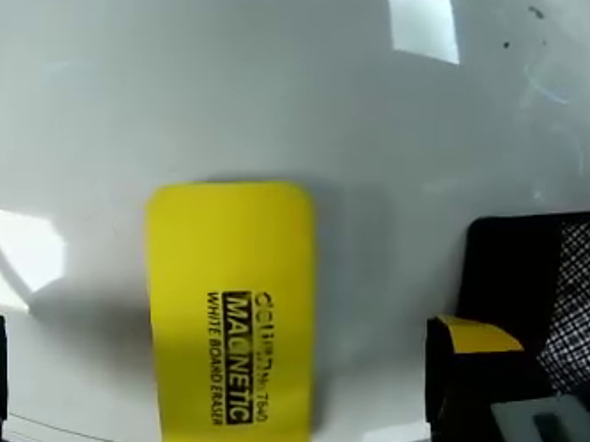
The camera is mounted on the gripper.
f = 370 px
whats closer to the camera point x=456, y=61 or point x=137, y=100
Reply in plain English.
Point x=137, y=100 is closest.
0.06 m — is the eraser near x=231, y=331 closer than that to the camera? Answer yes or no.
No
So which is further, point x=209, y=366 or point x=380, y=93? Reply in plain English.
I think point x=380, y=93.
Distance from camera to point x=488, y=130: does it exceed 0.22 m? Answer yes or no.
No
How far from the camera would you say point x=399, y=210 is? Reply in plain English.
Its depth is about 0.150 m.
